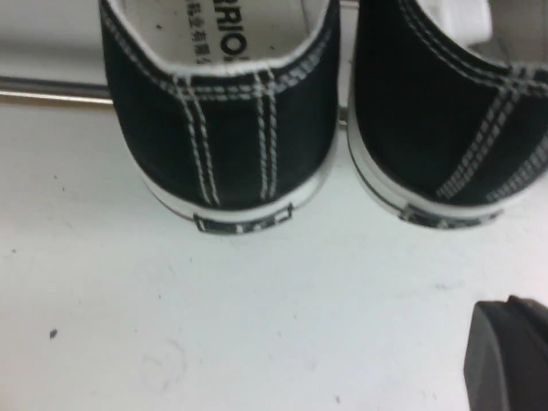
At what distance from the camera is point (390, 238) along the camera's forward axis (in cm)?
24.6

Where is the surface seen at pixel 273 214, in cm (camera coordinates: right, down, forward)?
(0.0, 0.3, 14.6)

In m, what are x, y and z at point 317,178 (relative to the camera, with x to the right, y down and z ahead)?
(0.012, -0.008, 0.148)

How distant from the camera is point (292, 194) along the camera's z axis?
0.14 metres

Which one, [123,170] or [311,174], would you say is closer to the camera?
[311,174]

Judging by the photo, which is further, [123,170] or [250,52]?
[123,170]

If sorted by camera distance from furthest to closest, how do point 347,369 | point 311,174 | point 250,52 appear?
point 347,369 > point 250,52 > point 311,174

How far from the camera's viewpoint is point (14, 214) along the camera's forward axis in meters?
0.25

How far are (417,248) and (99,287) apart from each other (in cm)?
15.0

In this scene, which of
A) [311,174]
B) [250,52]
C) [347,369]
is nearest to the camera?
[311,174]

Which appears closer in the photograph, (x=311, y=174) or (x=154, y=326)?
(x=311, y=174)

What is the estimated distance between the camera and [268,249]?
0.805 ft

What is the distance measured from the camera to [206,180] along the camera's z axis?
4.88 inches

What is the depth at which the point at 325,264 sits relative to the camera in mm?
243

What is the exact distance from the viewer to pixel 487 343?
100mm

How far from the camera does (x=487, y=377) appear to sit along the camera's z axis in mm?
99

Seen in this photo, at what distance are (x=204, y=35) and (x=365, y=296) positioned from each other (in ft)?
0.45

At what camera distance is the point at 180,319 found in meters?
0.24

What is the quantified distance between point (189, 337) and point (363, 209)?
0.332ft

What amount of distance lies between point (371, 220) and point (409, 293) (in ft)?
0.13

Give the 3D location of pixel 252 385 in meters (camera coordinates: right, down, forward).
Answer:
(-0.009, 0.079, 0.227)

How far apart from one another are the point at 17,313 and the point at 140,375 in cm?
6.3
